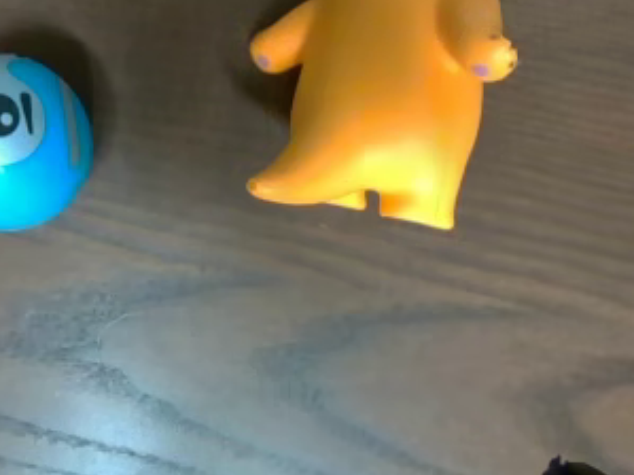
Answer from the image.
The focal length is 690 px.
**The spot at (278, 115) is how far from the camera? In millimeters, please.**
Around 271 mm

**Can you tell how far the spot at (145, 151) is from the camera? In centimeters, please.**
Around 26.2 cm

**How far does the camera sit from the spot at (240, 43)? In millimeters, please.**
Around 267 mm

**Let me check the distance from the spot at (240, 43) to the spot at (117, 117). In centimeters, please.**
Around 5.5 cm

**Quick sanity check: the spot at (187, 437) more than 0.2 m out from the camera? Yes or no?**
Yes

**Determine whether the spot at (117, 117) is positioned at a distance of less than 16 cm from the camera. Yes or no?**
No

